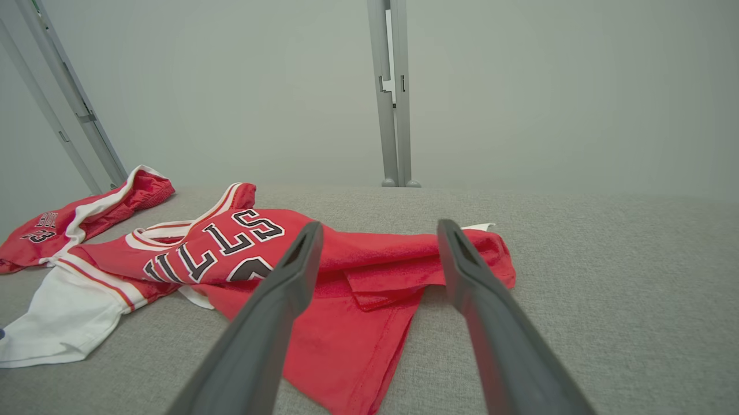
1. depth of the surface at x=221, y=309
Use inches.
9.3 inches
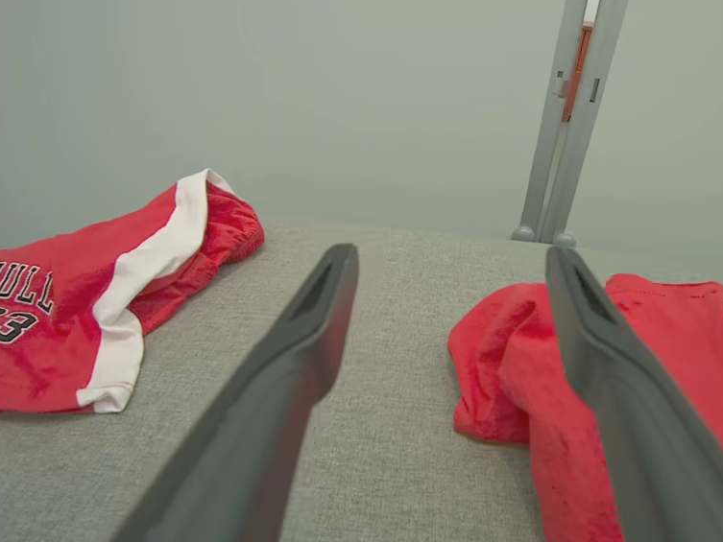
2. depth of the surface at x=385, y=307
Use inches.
13.9 inches
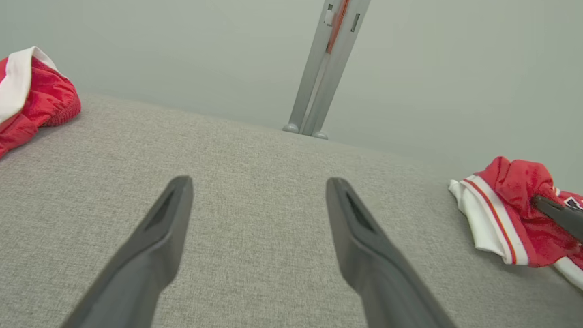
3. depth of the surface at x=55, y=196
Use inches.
9.2 inches
